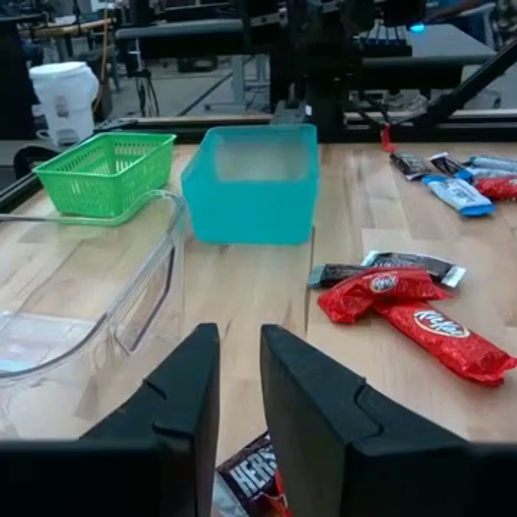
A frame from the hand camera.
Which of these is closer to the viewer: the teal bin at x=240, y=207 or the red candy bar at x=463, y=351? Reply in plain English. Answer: It looks like the red candy bar is nearer.
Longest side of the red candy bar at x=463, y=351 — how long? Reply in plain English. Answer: That's around 8.0 centimeters.
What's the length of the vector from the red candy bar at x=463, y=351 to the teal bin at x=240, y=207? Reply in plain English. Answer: They're about 21.4 centimeters apart.
